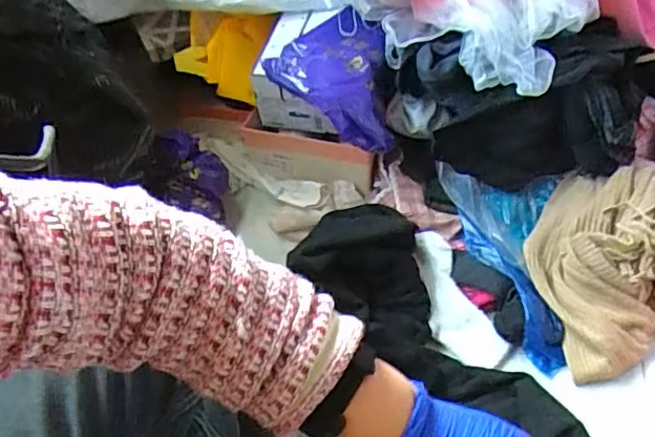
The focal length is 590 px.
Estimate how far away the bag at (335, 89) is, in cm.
103.0
